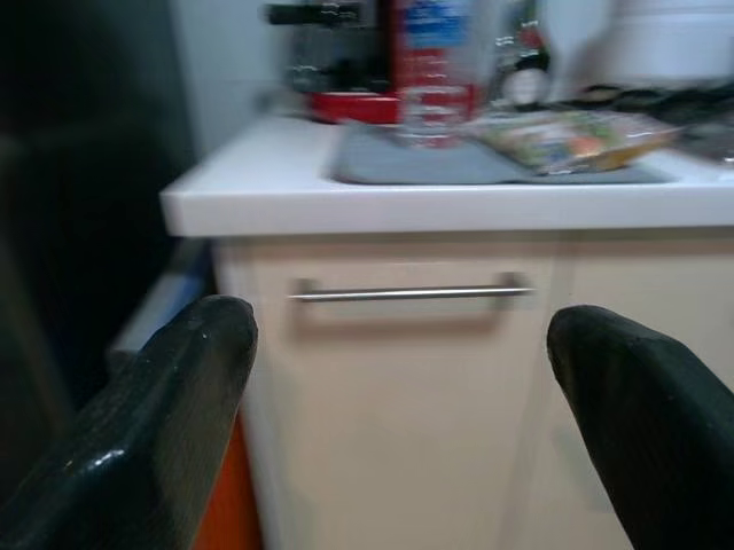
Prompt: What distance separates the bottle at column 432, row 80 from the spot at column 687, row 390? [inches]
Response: 17.2 inches

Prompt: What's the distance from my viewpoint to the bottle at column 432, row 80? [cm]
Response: 45.0 centimetres

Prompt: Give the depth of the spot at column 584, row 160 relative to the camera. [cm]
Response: 40.1 centimetres

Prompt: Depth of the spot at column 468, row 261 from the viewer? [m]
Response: 0.412 metres

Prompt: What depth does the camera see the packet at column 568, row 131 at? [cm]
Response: 42.3 centimetres

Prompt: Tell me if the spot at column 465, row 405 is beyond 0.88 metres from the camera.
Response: nope

